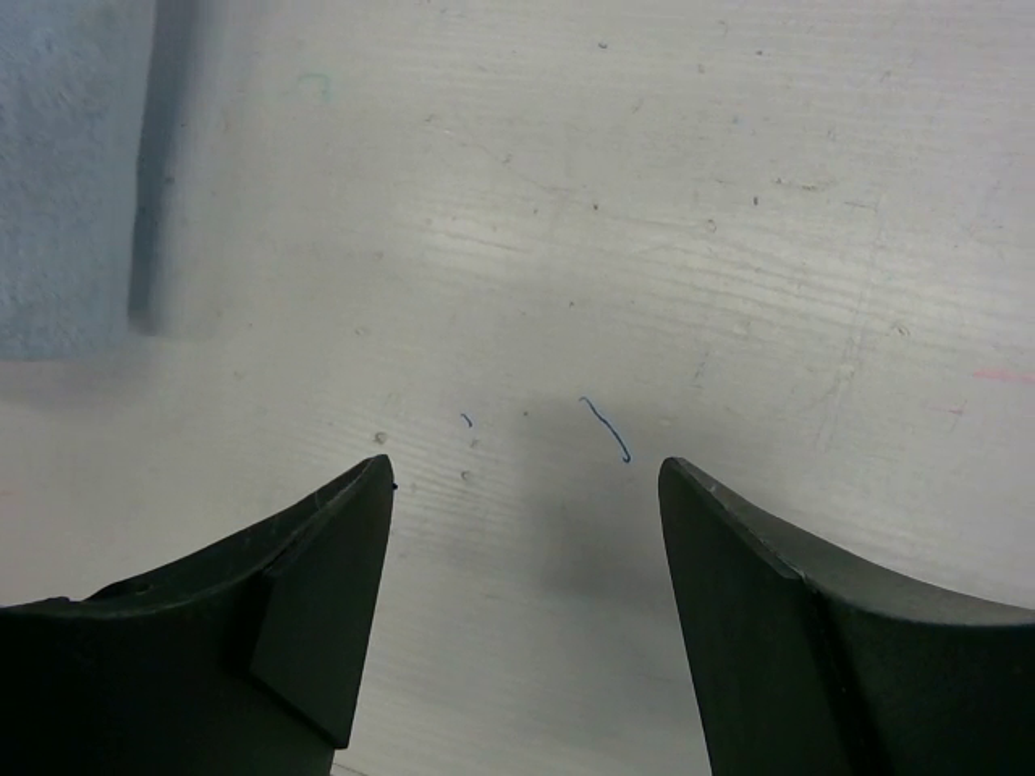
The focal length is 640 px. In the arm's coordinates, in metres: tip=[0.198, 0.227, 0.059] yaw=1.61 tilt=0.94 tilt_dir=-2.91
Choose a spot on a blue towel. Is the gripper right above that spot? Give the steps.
Blue towel: at (65, 178)
Going straight down, the gripper lands at: (566, 461)
Gap right in the image: about -0.143 m
Gap up in the image: about 0.086 m
Image right, in the arm's axes = (cos(yaw), sin(yaw)) = (cos(1.61), sin(1.61)) = (-0.039, 0.999)
Image up, in the arm's axes = (-sin(yaw), cos(yaw)) = (-0.999, -0.039)
Move = gap right * image right + gap up * image up = -0.143 * (-0.039, 0.999) + 0.086 * (-0.999, -0.039) = (-0.080, -0.146) m
Target = tip + move = (0.198, 0.227) + (-0.080, -0.146) = (0.118, 0.081) m
Distance to move = sqrt((-0.080)^2 + (-0.146)^2) = 0.166 m
Lined up (within 0.02 m)? 0.166 >= 0.02, so no
